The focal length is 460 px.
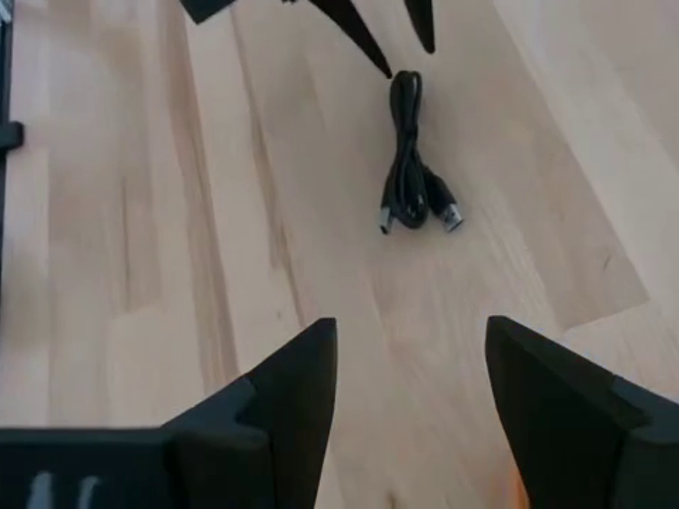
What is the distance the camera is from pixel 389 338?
0.255m

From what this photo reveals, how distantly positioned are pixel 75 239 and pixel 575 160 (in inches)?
13.68

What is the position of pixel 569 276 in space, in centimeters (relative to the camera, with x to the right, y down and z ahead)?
(12.3, 1.2, 23.6)

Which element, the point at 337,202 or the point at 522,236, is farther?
the point at 337,202

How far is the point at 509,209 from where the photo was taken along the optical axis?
0.257 m

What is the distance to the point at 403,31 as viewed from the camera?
0.319 metres

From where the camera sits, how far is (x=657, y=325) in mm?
216

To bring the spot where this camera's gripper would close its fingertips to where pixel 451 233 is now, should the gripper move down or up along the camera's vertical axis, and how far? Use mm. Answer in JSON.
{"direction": "up", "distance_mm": 31}

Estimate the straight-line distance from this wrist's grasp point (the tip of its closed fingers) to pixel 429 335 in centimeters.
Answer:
14.7

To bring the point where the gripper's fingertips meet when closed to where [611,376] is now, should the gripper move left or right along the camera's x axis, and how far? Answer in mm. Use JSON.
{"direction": "right", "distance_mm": 28}

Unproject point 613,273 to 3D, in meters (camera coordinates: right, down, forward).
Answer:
(0.144, 0.010, 0.230)

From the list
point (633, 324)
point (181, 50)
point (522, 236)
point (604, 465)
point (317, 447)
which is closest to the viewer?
point (604, 465)

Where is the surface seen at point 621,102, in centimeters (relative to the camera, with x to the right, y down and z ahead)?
(16.6, -8.9, 25.7)

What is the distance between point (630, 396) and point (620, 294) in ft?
0.630

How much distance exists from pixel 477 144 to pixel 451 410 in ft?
0.515

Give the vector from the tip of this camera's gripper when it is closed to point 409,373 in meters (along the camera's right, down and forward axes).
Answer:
(0.022, 0.046, 0.137)

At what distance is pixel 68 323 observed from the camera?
0.325 meters

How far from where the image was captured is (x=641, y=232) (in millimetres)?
232

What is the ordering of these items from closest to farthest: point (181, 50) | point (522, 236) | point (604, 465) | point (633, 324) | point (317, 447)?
point (604, 465), point (317, 447), point (633, 324), point (522, 236), point (181, 50)

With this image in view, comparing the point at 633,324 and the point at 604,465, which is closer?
the point at 604,465

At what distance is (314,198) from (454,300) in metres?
0.112

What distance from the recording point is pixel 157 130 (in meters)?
0.359

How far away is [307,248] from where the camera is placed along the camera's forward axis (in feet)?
0.946

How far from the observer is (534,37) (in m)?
0.288

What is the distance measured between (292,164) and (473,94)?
127 millimetres

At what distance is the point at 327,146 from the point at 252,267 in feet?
0.312

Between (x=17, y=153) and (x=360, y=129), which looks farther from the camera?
(x=17, y=153)
